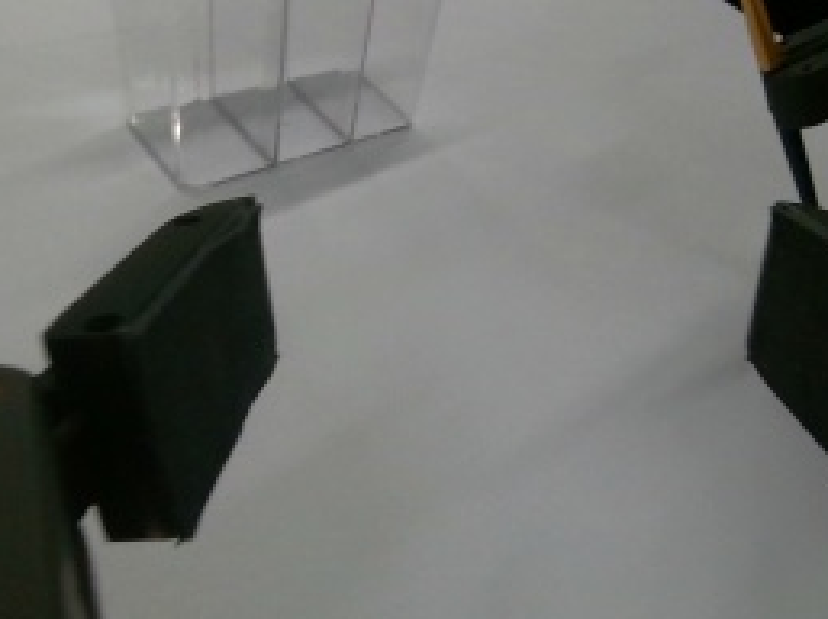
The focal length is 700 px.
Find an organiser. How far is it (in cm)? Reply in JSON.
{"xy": [275, 17], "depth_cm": 25.8}
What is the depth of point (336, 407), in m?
0.243
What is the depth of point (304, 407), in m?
0.240
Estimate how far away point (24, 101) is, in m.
0.305
